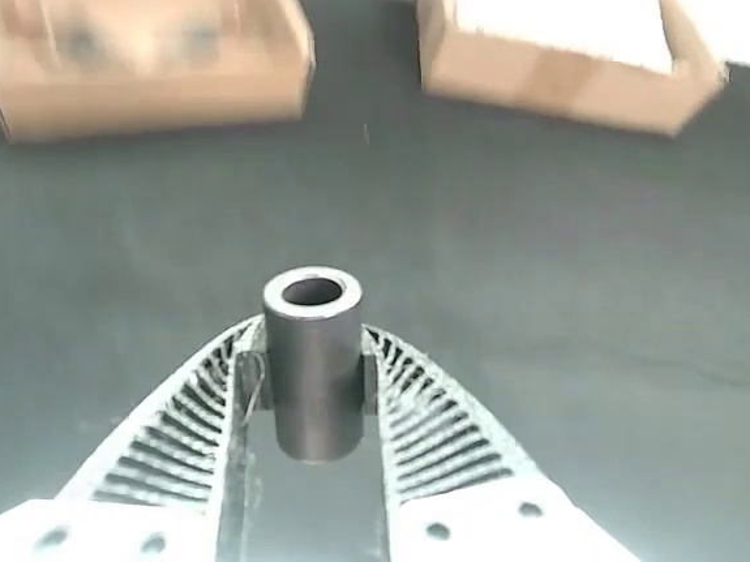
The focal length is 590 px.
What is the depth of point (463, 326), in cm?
28.9
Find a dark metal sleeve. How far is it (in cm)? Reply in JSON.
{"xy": [317, 347], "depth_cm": 10.9}
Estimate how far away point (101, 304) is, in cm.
25.6
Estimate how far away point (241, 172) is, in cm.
31.1
